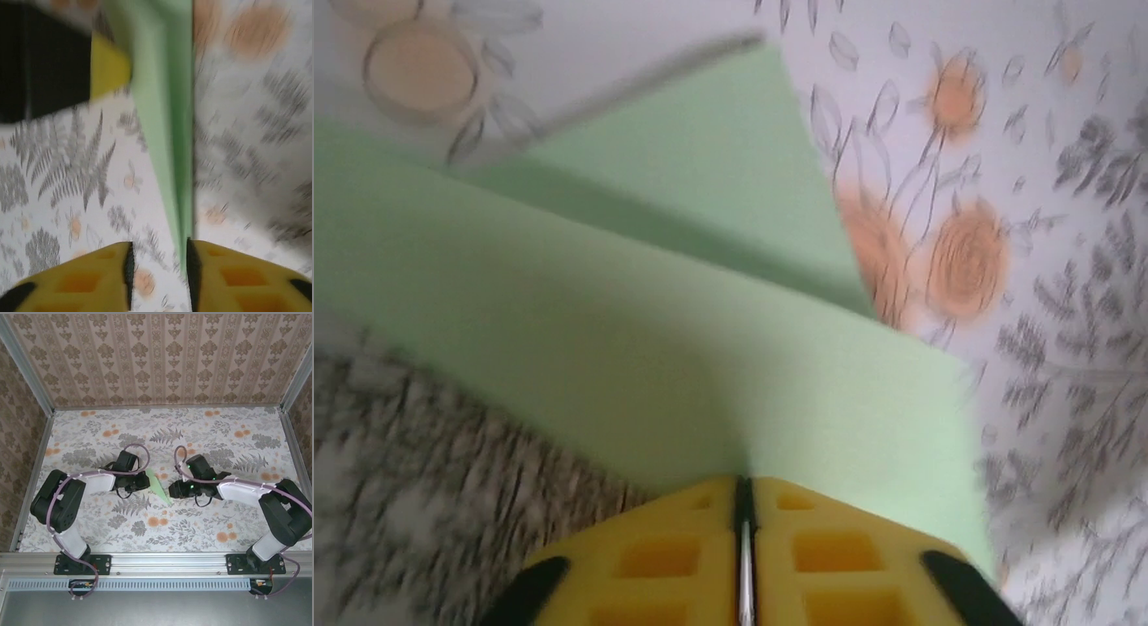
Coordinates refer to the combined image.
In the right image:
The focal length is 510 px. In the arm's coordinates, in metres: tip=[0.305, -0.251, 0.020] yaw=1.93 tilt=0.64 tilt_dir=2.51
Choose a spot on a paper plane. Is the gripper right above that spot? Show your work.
Paper plane: at (705, 339)
Going straight down, the gripper lands at: (733, 490)
Offset right in the picture ~ -0.007 m
Offset up in the picture ~ 0.030 m
Picture right, in the arm's axes = (cos(yaw), sin(yaw)) = (cos(1.93), sin(1.93)) = (-0.352, 0.936)
Picture up, in the arm's axes = (-sin(yaw), cos(yaw)) = (-0.936, -0.352)
Move = offset right * picture right + offset up * picture up = -0.007 * (-0.352, 0.936) + 0.030 * (-0.936, -0.352) = (-0.026, -0.017) m
Goal = tip + move = (0.305, -0.251) + (-0.026, -0.017) = (0.279, -0.268) m
Distance to move = sqrt((-0.026)**2 + (-0.017)**2) = 0.031 m
Lined up (within 0.02 m)? 0.031 >= 0.02, so no
